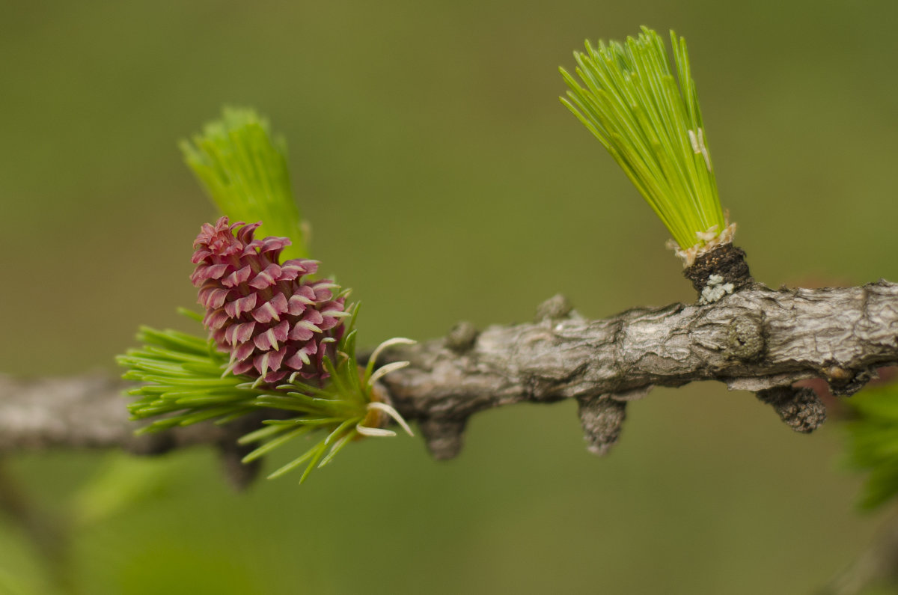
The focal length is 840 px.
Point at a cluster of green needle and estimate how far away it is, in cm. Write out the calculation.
Pixel: (233, 397)
Edges: (118, 362), (376, 429)
Apparent size = sqrt((376 - 118)^2 + (429 - 362)^2) = 267 px
Physical size ≈ 2.2 cm
Distance from the camera = focal length * physical size / apparent size = 840 * 2.2 / 267 = 6.9 cm
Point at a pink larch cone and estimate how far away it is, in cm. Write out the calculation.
Pixel: (264, 303)
Edges: (203, 226), (325, 376)
Apparent size = sqrt((325 - 203)^2 + (376 - 226)^2) = 193 px
Physical size ≈ 1.5 cm
Distance from the camera = focal length * physical size / apparent size = 840 * 1.5 / 193 = 6.5 cm
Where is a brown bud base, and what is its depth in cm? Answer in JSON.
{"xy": [719, 266], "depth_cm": 6.7}
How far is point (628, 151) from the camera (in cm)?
6.4
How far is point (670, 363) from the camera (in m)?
0.067
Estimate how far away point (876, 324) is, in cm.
6.1
